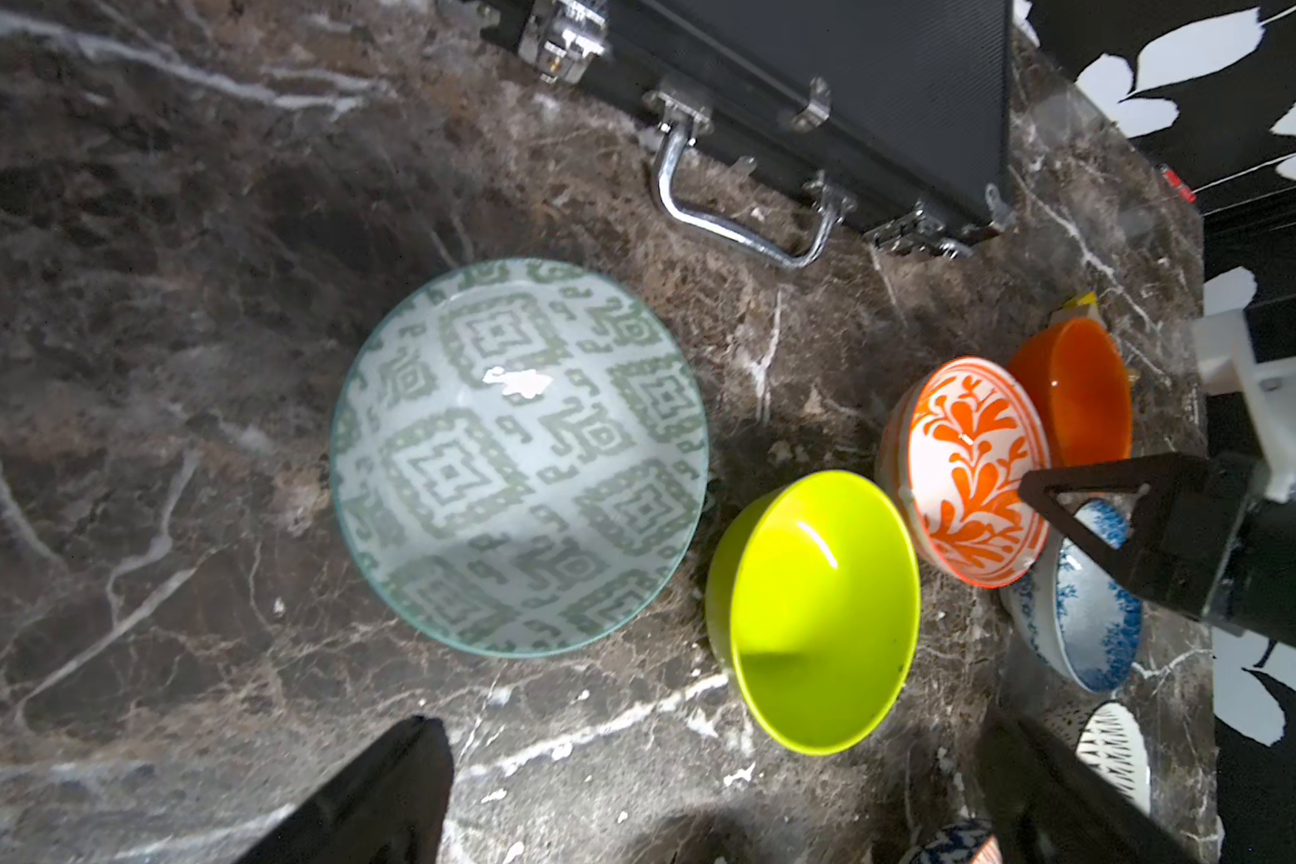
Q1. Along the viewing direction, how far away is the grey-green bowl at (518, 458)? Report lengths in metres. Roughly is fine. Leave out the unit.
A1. 0.22

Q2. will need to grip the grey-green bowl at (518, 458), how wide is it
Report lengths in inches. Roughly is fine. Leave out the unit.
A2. 5

